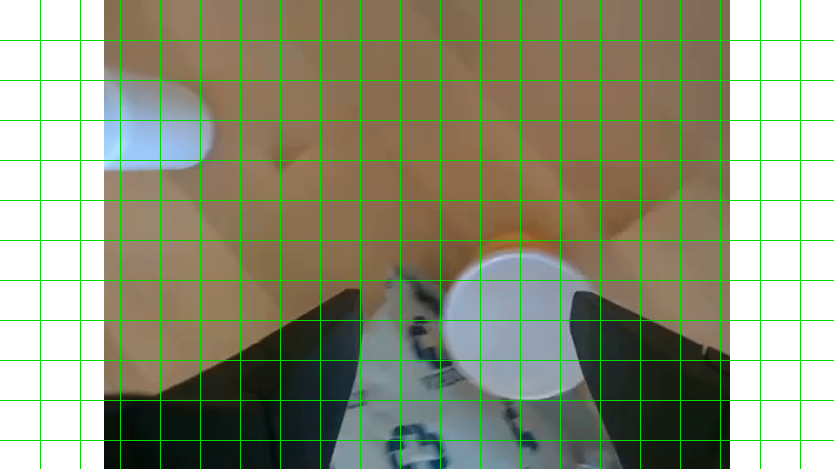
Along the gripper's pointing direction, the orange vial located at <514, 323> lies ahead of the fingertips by 5 mm.
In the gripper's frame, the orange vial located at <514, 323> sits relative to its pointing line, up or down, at 8 mm down.
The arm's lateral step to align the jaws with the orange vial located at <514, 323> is 13 mm right.
